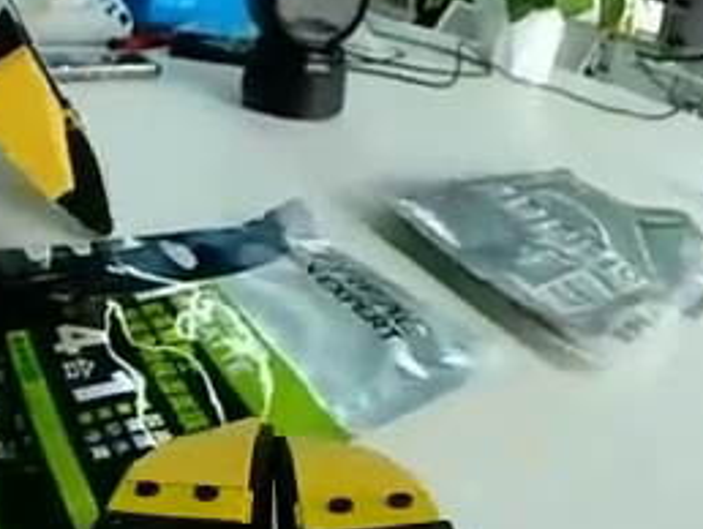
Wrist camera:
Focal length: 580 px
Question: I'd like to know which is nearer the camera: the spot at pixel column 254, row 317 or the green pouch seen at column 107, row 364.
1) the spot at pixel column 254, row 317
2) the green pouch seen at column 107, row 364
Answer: 2)

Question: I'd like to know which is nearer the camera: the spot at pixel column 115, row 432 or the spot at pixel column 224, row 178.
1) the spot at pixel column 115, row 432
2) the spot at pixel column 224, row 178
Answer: 1)

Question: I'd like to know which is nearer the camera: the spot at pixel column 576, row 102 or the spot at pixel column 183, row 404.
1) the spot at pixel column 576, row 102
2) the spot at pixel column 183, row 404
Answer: 2)

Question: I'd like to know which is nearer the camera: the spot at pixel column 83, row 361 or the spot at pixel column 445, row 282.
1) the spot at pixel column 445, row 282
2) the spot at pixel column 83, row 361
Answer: 2)

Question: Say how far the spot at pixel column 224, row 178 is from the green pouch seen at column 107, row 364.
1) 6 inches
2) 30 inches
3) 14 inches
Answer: 1)

